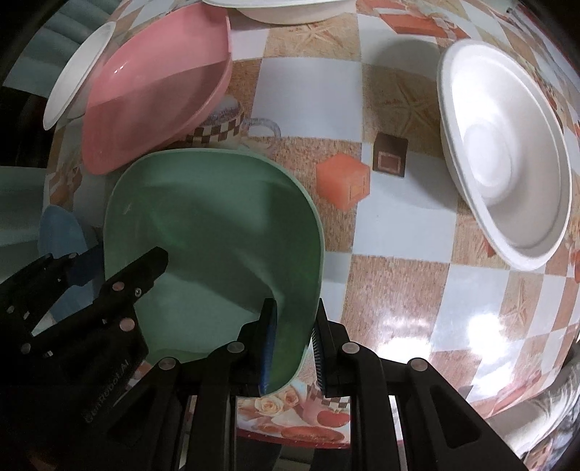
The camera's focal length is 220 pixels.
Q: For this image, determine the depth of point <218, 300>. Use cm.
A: Roughly 14.1 cm.
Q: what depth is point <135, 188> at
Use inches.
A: Roughly 4.5 in.
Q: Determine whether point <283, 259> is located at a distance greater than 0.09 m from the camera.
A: Yes.
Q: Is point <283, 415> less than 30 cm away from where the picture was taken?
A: Yes.
